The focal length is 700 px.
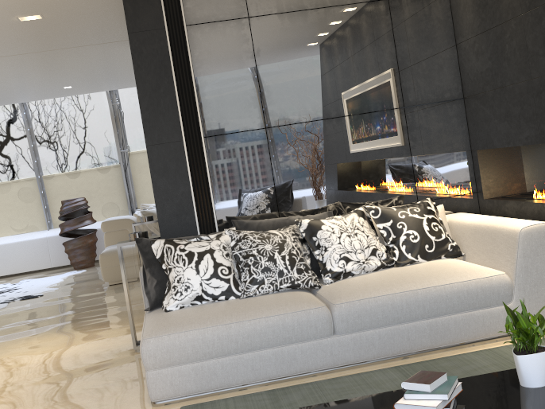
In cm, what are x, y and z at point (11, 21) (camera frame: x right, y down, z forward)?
(-231, -162, 616)

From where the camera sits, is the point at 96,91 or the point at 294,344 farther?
the point at 96,91

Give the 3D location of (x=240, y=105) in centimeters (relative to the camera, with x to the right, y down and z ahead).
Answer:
(-25, -78, 553)

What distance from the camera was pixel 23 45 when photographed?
718cm

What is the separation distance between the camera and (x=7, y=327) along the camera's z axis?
24.8 ft

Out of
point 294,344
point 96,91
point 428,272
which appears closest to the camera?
point 294,344

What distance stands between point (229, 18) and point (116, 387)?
2880 mm

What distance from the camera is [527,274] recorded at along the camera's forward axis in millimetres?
4433

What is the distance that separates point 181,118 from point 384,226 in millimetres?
1761

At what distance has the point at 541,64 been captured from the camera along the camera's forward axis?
4593 mm

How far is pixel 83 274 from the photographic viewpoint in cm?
1143

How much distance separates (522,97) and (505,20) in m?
0.56

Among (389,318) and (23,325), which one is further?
(23,325)

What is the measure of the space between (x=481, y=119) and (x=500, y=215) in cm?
76

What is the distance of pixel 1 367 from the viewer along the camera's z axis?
574 centimetres

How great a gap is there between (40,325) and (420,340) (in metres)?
4.51

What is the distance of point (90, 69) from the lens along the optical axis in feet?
30.3

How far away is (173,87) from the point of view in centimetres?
544

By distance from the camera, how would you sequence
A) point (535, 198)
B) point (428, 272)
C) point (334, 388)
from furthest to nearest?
point (535, 198) → point (428, 272) → point (334, 388)

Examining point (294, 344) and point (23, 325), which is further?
point (23, 325)

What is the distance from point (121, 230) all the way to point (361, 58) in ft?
19.1

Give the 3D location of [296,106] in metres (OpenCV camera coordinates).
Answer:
(0.19, -0.78, 5.59)

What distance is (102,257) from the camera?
374 inches
